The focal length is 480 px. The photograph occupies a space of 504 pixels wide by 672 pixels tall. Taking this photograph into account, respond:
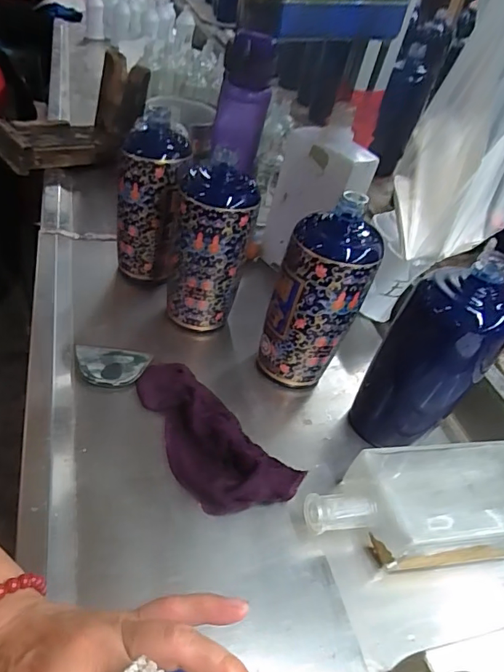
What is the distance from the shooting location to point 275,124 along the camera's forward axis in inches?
34.58

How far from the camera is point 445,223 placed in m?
0.464

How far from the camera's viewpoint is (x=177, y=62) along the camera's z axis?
41.90 inches

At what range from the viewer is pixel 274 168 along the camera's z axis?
758 millimetres

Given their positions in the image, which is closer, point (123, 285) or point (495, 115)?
point (495, 115)

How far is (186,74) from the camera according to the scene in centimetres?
102.5

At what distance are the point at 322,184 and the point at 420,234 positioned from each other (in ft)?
0.616

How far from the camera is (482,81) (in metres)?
0.421

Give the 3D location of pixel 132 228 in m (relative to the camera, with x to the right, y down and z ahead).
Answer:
(-0.145, -0.123, 0.569)

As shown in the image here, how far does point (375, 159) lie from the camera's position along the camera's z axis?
2.024 feet

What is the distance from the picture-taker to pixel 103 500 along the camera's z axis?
0.363 m

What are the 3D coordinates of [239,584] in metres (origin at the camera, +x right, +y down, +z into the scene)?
(-0.011, 0.190, 0.346)

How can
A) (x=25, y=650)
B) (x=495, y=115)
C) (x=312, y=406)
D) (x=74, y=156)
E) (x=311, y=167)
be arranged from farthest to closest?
(x=74, y=156) > (x=311, y=167) > (x=312, y=406) > (x=495, y=115) > (x=25, y=650)

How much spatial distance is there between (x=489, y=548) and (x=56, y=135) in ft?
2.804

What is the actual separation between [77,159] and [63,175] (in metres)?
0.048

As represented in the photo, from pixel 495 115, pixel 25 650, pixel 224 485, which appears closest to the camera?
pixel 25 650

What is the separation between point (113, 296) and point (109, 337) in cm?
10.9

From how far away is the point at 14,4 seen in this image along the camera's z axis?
2.170m

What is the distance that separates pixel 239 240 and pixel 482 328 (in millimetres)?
229

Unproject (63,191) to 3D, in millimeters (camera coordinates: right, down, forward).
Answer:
(-320, -237, 799)

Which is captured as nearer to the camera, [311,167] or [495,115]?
[495,115]

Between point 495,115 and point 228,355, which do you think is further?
point 228,355

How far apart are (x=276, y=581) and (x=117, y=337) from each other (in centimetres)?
30.0
